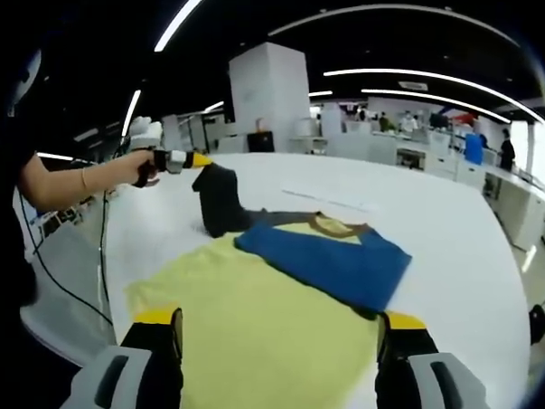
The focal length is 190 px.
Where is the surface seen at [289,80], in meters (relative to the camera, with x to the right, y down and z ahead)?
(0.273, -2.121, 2.780)

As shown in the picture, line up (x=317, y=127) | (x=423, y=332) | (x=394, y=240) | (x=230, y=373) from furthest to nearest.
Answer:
(x=317, y=127) → (x=394, y=240) → (x=230, y=373) → (x=423, y=332)

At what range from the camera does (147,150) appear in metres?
0.304

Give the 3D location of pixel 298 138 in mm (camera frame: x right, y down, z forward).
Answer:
(384, -985, 2737)

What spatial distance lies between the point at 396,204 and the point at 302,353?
0.469 m

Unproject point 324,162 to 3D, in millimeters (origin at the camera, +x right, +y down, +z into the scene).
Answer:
(271, -227, 979)

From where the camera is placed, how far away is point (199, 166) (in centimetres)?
37.3

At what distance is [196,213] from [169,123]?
5.523m

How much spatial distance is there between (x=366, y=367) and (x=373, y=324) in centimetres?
6.0

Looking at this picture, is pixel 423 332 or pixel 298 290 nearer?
pixel 423 332

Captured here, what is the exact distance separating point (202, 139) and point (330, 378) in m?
6.152

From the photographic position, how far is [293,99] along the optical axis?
2.926 m

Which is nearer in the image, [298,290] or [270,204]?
[298,290]

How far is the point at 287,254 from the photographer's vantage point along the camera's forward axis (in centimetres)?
31.8

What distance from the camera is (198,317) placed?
0.214m

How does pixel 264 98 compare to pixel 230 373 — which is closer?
pixel 230 373

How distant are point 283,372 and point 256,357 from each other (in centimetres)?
3.5

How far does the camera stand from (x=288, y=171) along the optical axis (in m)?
0.868

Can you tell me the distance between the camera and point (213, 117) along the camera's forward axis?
202.01 inches

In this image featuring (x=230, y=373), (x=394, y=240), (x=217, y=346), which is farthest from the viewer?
(x=394, y=240)

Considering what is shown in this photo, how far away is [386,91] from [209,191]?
6727mm

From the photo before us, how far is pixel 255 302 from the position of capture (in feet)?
0.767

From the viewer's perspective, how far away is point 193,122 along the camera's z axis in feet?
16.843
